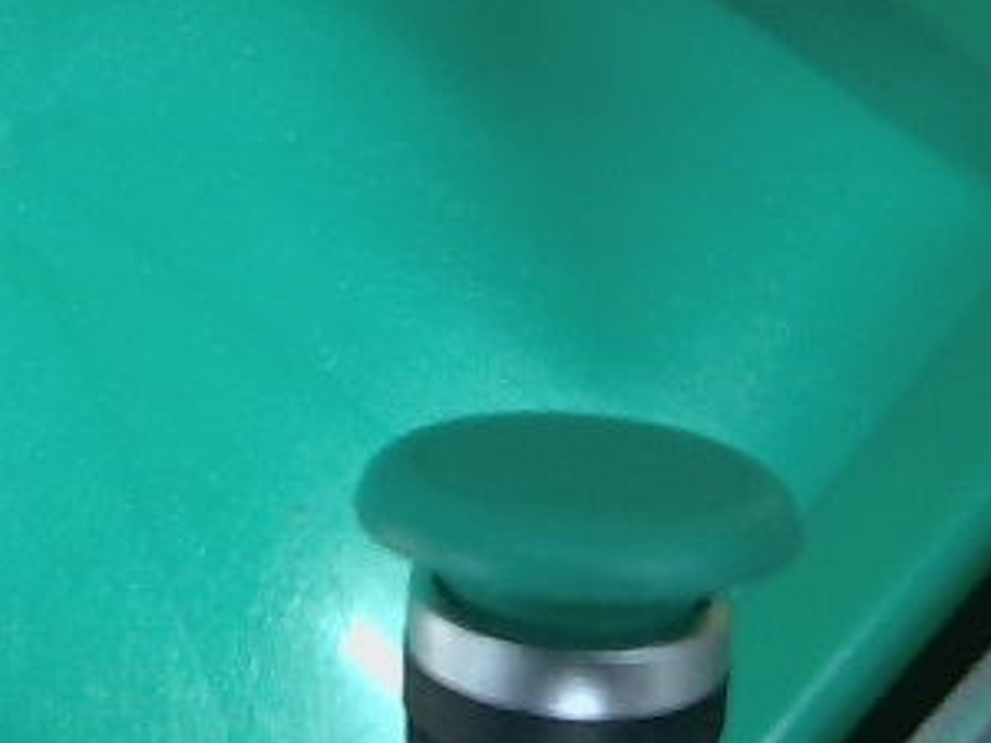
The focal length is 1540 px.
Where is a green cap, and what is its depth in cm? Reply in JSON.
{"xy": [566, 526], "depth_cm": 12.7}
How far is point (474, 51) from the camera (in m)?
0.25
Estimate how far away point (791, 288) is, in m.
0.25
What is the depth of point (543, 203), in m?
0.25
